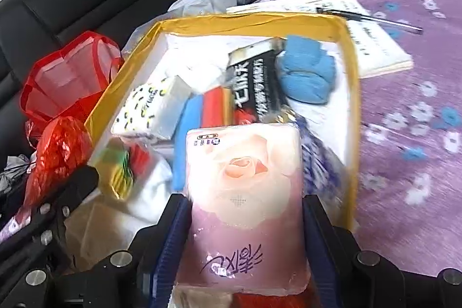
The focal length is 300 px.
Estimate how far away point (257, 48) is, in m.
0.27
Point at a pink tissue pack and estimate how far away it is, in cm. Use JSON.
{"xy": [246, 194], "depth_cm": 12.0}
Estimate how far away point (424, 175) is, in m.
0.20
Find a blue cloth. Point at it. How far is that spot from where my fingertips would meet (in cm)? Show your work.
Where the fingertips would meet: pixel (244, 206), depth ~ 12.9 cm
Blue cloth: pixel (305, 72), depth ~ 25.4 cm
Ahead = object depth - fingertip depth = 25.4 - 12.9 = 12.5 cm
Right of the fingertips ~ 5.4 cm
Down from the fingertips ~ -8.2 cm
Total distance = sqrt(ahead**2 + right**2 + down**2) = sqrt(12.5**2 + 5.4**2 + (-8.2)**2) = 15.9 cm
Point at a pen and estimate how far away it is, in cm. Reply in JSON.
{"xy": [391, 23], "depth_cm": 33.8}
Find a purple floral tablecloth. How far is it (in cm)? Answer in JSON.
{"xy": [453, 62], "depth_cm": 27.9}
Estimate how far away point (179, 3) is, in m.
0.91
